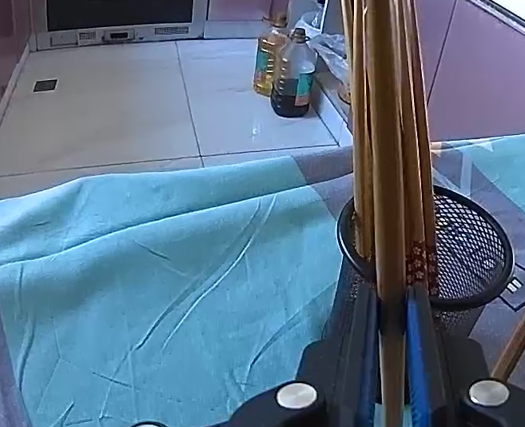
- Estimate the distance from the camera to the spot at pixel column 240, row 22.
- 2.40 m
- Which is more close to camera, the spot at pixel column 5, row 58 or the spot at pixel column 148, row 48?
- the spot at pixel column 5, row 58
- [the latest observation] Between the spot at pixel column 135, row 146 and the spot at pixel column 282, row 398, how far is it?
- 1.70 m
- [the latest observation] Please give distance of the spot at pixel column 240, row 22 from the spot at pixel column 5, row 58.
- 1.20 m
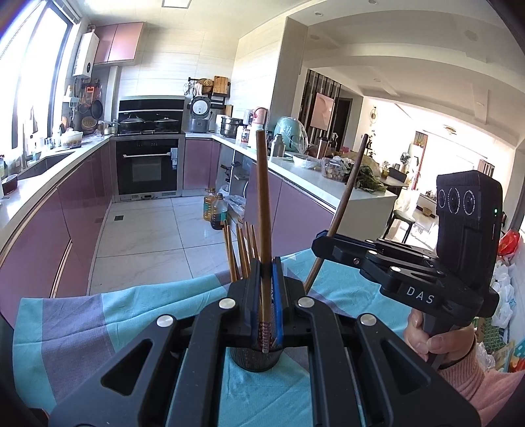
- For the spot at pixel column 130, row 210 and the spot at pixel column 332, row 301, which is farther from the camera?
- the spot at pixel column 130, row 210
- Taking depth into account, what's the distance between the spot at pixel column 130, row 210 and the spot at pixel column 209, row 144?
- 1.20 m
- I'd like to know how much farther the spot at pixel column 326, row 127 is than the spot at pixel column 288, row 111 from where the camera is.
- 1.93 m
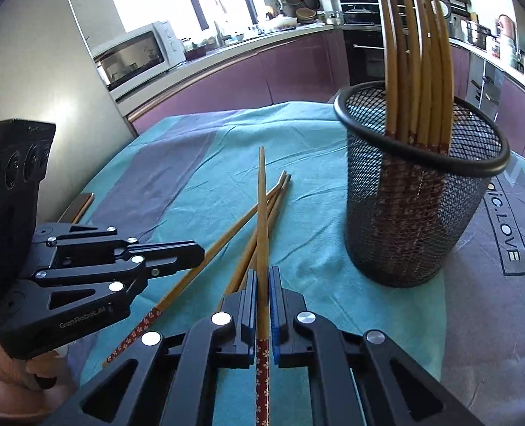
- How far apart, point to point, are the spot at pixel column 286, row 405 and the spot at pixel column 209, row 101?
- 0.84 m
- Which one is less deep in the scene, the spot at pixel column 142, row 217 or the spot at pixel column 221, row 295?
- the spot at pixel column 221, row 295
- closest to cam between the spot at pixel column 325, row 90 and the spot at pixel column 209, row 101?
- the spot at pixel column 209, row 101
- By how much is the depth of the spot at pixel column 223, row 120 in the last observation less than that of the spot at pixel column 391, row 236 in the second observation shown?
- 2.47 m
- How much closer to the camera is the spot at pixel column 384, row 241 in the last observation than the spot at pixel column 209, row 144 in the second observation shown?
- 2.13 m
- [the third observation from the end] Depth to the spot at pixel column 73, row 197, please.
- 0.34 m
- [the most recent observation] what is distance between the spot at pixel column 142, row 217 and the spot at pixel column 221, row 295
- 0.14 m
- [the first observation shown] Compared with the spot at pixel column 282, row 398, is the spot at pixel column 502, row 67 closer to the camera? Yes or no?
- no
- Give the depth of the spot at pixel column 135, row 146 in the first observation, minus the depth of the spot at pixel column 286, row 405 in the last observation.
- 1.61 m
